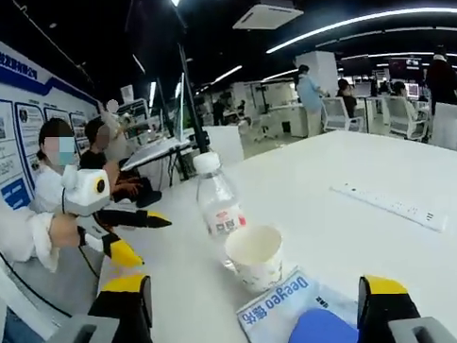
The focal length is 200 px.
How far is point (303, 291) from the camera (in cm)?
21.1
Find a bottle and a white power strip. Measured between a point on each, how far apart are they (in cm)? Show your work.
Bottle: at (217, 197), depth: about 24.3 cm
White power strip: at (379, 200), depth: about 36.4 cm
Gap in the image plane: about 31.5 cm
Depth gap = 36.4 - 24.3 = 12.1 cm
Straight-line distance = sqrt(gap in the image plane^2 + depth gap^2) = sqrt(31.5^2 + 12.1^2) = 33.7 cm
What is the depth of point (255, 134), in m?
4.99
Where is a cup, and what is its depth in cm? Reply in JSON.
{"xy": [253, 247], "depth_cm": 22.3}
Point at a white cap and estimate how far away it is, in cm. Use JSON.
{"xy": [207, 162], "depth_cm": 23.3}
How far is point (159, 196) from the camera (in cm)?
62.0
